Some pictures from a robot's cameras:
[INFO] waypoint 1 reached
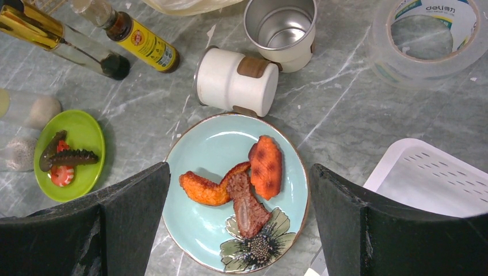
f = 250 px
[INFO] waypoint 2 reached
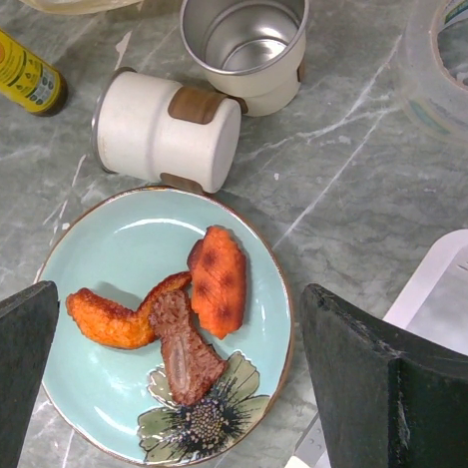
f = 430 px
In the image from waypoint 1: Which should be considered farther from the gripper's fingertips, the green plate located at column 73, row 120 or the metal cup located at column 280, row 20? The green plate.
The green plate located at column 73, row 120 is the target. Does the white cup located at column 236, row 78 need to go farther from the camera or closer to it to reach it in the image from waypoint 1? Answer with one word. Farther.
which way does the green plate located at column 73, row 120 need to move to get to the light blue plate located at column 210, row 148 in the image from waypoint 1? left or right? Right.
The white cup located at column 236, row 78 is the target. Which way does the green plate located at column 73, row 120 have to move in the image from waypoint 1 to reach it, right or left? Right.
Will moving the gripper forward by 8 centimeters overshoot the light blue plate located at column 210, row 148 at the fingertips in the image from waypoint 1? No.
